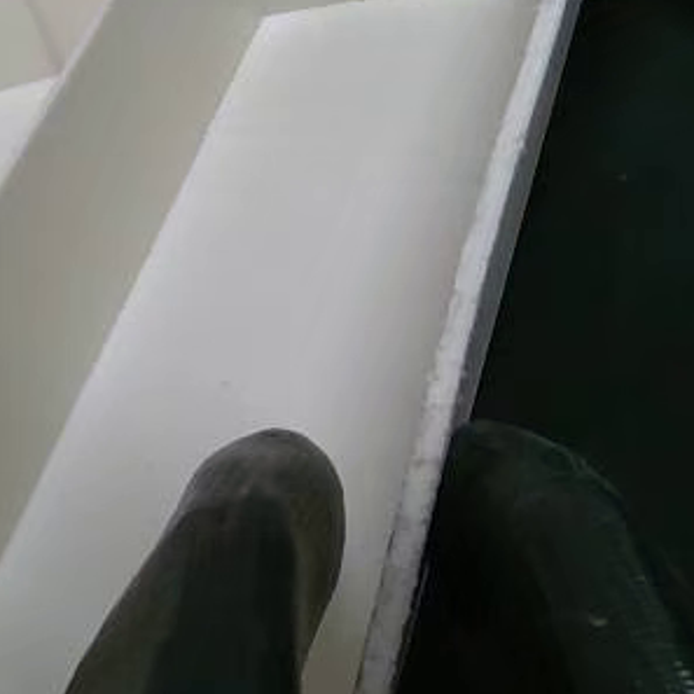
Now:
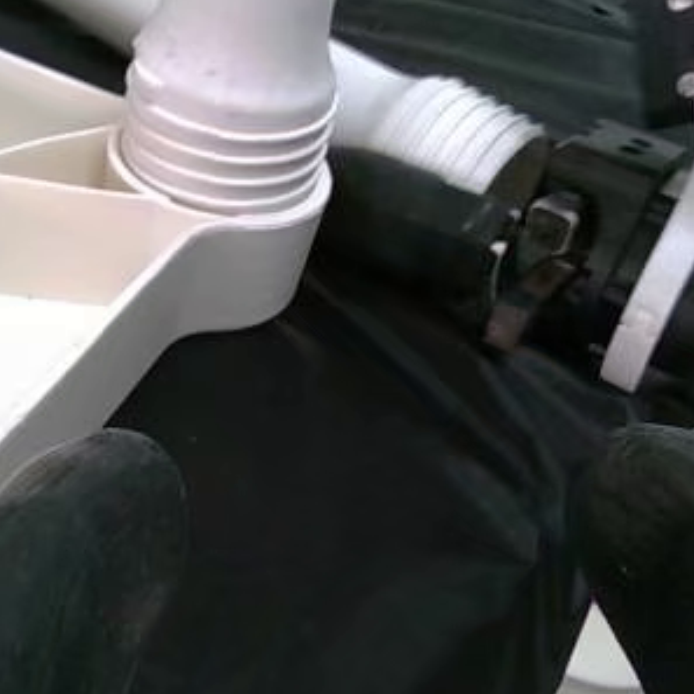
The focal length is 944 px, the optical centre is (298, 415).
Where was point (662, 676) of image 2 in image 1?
on the gripper
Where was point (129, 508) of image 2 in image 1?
on the gripper
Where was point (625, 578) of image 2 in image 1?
on the gripper
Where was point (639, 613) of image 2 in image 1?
on the gripper
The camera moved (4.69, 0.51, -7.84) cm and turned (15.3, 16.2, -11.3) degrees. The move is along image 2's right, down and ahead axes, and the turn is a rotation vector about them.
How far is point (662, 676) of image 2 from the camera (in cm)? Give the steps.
Match in image 1: it moves with the camera, so can't triangulate
Depth ≈ 8.2 cm
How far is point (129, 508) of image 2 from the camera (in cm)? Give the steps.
Match in image 1: it moves with the camera, so can't triangulate
Depth ≈ 8.4 cm
